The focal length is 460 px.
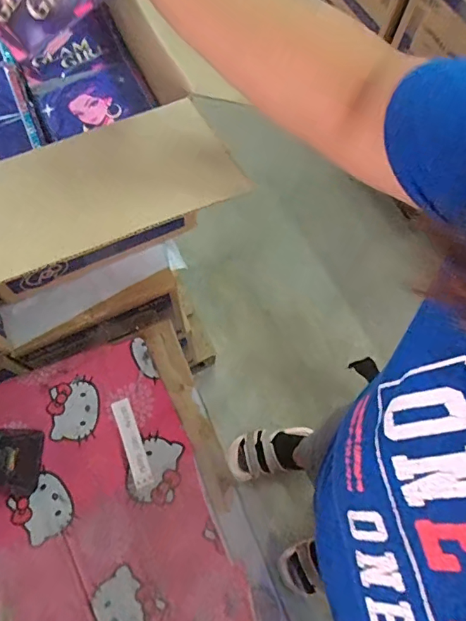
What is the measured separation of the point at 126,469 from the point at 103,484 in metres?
0.034

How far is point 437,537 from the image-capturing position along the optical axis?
0.247 meters

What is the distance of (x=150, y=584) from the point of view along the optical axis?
0.588 m

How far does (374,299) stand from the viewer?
1437 millimetres

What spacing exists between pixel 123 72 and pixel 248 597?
28.10 inches

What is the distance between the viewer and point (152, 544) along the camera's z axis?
23.59 inches

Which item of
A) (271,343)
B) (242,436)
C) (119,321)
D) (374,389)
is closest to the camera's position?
(374,389)

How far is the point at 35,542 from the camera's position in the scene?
594 mm

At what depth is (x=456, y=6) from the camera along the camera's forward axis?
0.985m

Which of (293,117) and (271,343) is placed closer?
(293,117)

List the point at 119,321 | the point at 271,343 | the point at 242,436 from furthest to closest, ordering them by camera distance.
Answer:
the point at 271,343 → the point at 242,436 → the point at 119,321

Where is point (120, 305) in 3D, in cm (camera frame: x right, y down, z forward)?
(-18.0, -0.9, 72.1)

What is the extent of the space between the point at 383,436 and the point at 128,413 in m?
0.450

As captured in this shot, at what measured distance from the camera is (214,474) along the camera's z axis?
629 millimetres

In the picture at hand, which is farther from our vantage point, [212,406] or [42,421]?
[212,406]

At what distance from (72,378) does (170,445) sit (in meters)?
0.169

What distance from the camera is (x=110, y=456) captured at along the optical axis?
631 mm

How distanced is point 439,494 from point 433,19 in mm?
1179

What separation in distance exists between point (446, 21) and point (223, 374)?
1.061 meters

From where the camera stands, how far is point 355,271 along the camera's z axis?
1436 millimetres

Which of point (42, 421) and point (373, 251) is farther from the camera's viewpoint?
point (373, 251)

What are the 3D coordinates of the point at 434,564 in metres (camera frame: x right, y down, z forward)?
(0.099, 0.125, 0.248)

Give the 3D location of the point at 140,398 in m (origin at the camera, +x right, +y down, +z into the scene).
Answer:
(-0.133, 0.122, 0.655)
